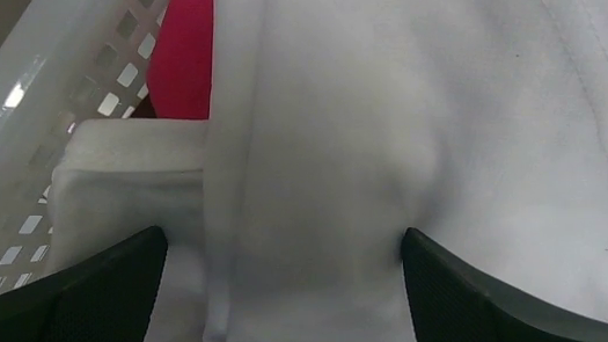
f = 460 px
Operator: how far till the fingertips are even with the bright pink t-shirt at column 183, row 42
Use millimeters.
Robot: 28 millimeters
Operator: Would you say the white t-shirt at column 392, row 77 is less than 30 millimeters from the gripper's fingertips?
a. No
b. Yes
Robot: a. No
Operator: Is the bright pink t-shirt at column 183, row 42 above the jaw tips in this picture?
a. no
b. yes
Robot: b. yes
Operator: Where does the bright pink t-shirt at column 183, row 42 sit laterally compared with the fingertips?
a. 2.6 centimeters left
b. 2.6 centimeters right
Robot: a. 2.6 centimeters left
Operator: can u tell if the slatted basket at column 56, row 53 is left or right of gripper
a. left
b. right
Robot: a. left
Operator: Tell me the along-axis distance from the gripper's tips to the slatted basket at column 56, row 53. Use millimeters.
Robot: 9 millimeters
